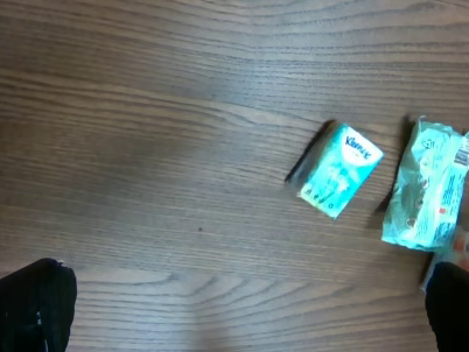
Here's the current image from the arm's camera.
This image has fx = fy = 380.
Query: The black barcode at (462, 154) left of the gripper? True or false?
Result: False
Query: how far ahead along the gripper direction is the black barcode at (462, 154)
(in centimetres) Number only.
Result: 23.8
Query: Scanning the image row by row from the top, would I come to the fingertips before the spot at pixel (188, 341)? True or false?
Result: True
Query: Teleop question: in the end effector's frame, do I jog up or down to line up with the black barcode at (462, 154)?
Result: down
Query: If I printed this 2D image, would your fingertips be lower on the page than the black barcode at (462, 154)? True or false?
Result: True
